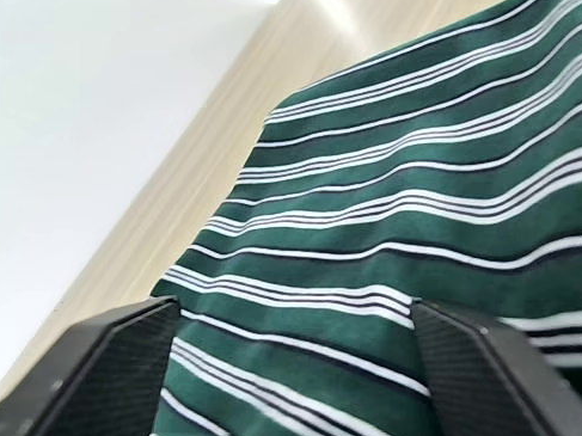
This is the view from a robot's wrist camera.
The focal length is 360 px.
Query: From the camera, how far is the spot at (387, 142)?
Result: 18.4 centimetres.
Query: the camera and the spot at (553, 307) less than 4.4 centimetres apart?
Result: No.
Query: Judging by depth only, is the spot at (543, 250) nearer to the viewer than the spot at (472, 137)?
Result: Yes.
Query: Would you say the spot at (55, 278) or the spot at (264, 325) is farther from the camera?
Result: The spot at (55, 278).
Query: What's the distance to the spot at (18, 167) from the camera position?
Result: 52.0 centimetres.
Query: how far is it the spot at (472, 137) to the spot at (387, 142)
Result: 4.5 centimetres.
